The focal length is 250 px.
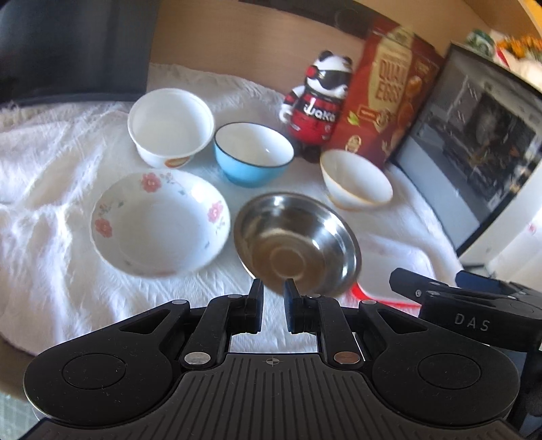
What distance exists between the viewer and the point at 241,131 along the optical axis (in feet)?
1.457

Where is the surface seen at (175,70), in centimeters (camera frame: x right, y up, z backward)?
(-21.8, 34.3, -46.3)

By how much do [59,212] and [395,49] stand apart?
0.619m

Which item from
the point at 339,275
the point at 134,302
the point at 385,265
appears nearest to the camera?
the point at 134,302

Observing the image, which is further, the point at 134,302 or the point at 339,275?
the point at 339,275

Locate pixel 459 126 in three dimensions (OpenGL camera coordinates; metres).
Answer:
(0.421, 0.215, -0.421)

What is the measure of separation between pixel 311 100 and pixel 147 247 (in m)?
0.387

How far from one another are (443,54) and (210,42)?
559 millimetres

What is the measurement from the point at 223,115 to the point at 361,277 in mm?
404

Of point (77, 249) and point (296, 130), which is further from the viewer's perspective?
point (296, 130)

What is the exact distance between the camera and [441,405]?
0.035m

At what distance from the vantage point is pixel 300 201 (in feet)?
1.134

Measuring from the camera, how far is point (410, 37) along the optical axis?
1.096 ft

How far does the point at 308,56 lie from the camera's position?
486 millimetres

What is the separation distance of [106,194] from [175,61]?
0.373 m

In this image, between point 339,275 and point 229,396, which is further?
point 339,275

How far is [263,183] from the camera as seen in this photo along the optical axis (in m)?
0.414

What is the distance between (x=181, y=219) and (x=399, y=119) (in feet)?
1.640

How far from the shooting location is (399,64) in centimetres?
37.3

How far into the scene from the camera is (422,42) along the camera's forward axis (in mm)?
353

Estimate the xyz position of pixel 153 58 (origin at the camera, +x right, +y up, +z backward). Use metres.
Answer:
(-0.272, 0.375, -0.440)

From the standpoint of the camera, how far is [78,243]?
9.64 inches

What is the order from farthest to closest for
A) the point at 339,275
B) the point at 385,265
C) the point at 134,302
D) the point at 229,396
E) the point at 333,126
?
the point at 333,126, the point at 385,265, the point at 339,275, the point at 134,302, the point at 229,396
